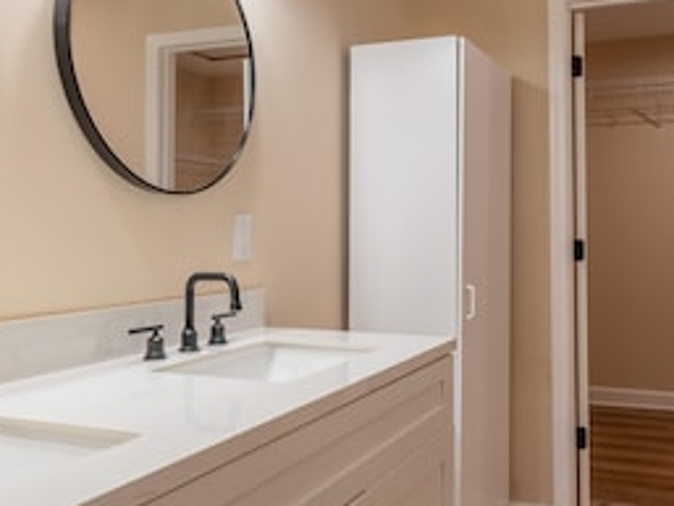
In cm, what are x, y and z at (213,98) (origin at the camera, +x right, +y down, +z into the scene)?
(-30, -39, 183)

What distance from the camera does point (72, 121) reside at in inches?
58.3

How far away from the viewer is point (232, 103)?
1895 mm

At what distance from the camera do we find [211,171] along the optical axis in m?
1.83

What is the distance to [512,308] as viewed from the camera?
2879mm

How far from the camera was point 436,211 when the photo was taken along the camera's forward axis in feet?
7.64

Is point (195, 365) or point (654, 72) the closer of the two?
point (195, 365)

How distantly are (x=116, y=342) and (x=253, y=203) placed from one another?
2.01ft

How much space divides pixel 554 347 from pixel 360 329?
0.84 m

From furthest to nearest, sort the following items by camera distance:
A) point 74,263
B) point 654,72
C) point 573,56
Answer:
point 654,72 > point 573,56 > point 74,263

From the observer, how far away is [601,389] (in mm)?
4680

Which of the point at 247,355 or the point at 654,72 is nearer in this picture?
the point at 247,355

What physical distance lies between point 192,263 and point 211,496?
0.95m

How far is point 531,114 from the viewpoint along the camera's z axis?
2.81 m

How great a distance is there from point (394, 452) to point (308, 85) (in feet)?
4.18

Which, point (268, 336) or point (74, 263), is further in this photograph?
point (268, 336)

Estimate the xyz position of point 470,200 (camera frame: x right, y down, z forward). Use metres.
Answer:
(0.46, -0.18, 2.37)

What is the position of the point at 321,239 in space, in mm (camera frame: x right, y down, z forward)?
(-38, -49, 2379)

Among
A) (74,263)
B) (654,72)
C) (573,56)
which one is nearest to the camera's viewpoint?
(74,263)

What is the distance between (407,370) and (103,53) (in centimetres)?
90

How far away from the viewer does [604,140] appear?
4.62 meters

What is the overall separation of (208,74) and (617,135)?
3.55m

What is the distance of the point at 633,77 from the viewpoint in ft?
14.7
